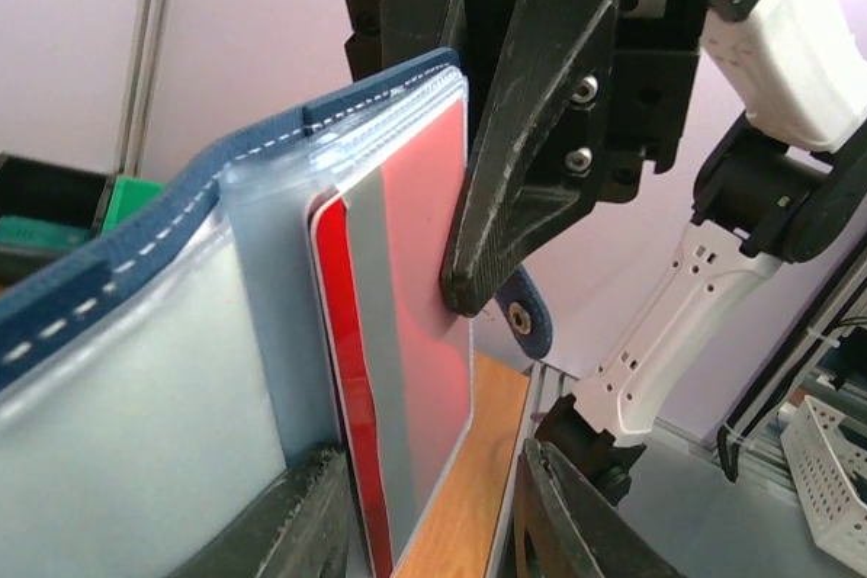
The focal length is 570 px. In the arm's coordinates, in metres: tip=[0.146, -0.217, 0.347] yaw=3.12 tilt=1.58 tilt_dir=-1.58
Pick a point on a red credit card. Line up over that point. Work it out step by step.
Red credit card: at (401, 349)
Spot straight below the gripper: (395, 546)
Offset right in the picture ≈ -0.011 m
Offset up in the picture ≈ 0.011 m
Picture right, in the arm's axes = (cos(yaw), sin(yaw)) = (cos(3.12), sin(3.12)) = (-1.000, 0.022)
Picture up, in the arm's axes = (-sin(yaw), cos(yaw)) = (-0.022, -1.000)
Move = offset right × picture right + offset up × picture up = -0.011 × (-1.000, 0.022) + 0.011 × (-0.022, -1.000) = (0.011, -0.011) m
New position = tip + move = (0.146, -0.217) + (0.011, -0.011) = (0.157, -0.228) m
Distance to move = √(0.011² + (-0.011)²) = 0.016 m
Lined up before moving (within 0.02 m)? 0.016 < 0.02, so yes
